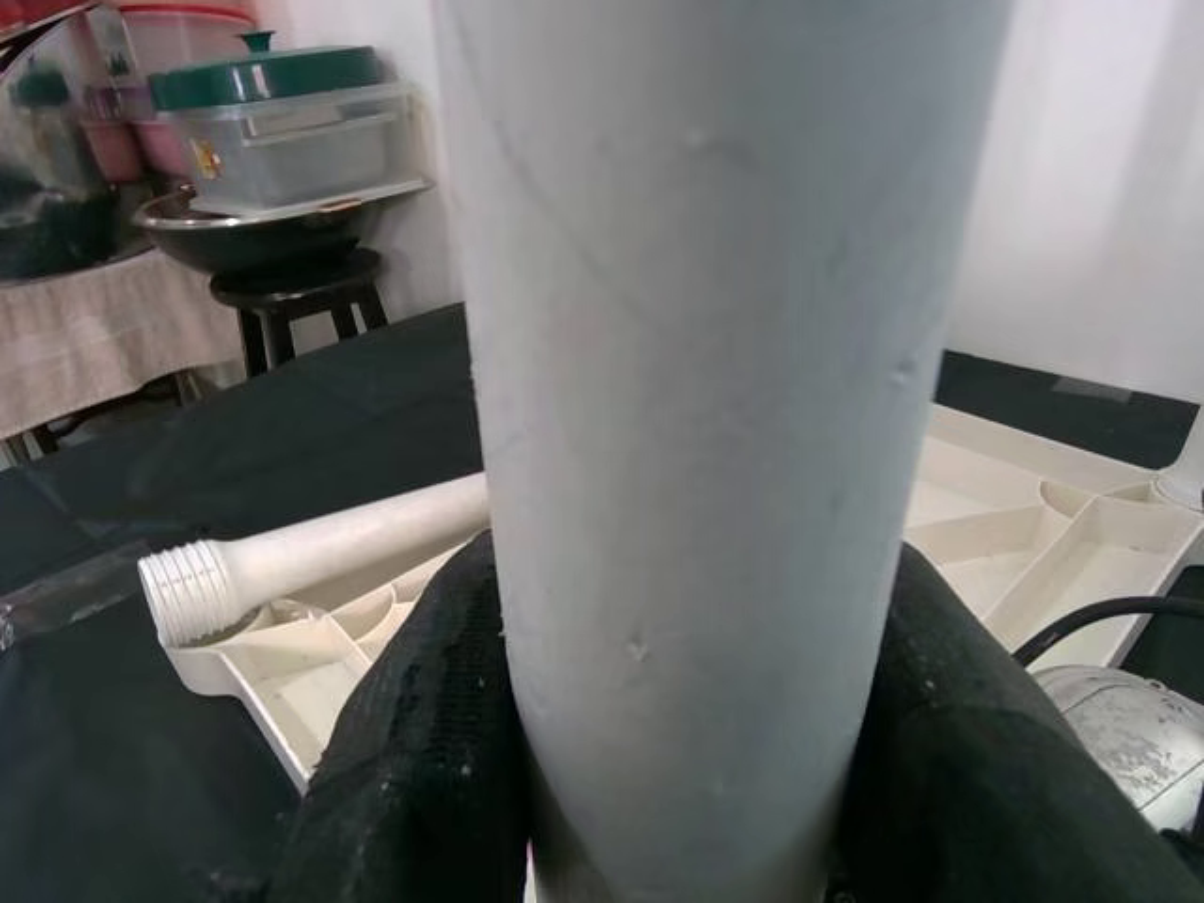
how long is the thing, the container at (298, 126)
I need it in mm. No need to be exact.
268 mm
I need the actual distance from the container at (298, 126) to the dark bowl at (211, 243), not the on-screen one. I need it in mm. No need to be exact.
174 mm
